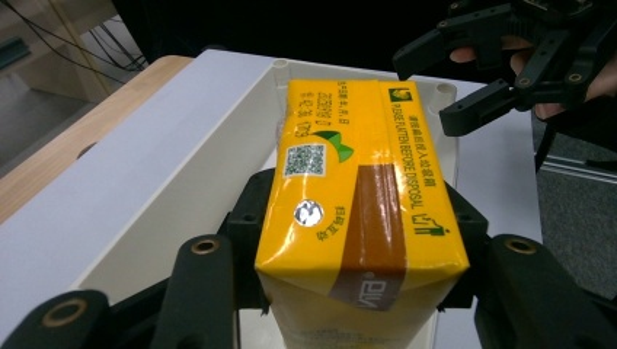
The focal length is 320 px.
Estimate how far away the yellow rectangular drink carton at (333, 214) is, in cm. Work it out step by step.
Actual span ≈ 4.1 cm
Edges: (267, 214), (453, 214)
Span in pixels = 453 − 267 = 186 px
Distance = focal length × actual span / span in pixels = 320 × 4.1 / 186 = 7.1 cm
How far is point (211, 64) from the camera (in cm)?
50.3
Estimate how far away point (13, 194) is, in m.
0.362
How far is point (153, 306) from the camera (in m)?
0.068
